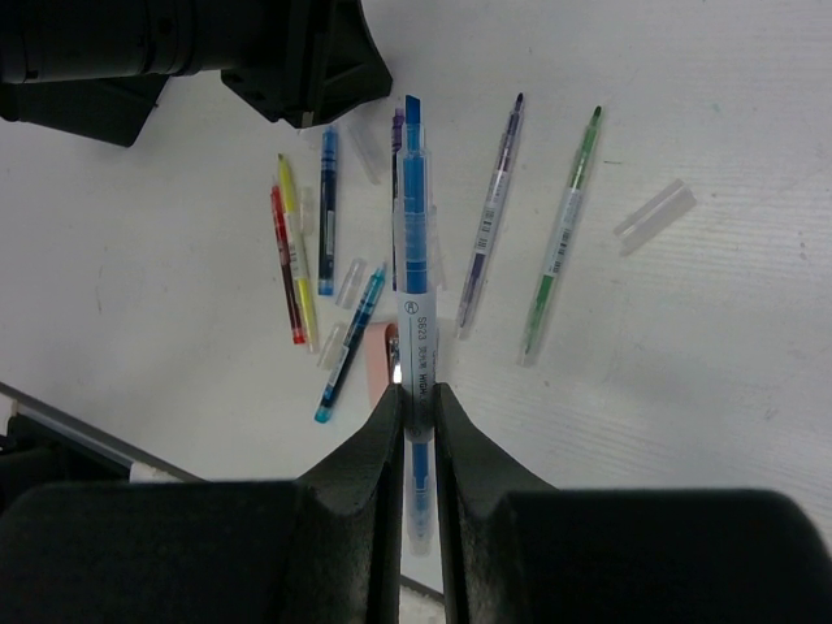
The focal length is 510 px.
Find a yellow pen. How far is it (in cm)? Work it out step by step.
Pixel: (295, 246)
Edge pixels: (281, 154), (313, 351)
Apparent size = √((313 − 281)² + (351 − 154)²) = 200 px
Actual size ≈ 14.3 cm
Depth = focal length × actual size / apparent size = 510 × 14.3 / 200 = 36.5 cm
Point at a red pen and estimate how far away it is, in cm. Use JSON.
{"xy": [299, 338], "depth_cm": 36.3}
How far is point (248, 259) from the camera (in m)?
0.390
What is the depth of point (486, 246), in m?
0.298
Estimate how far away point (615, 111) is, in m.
0.269
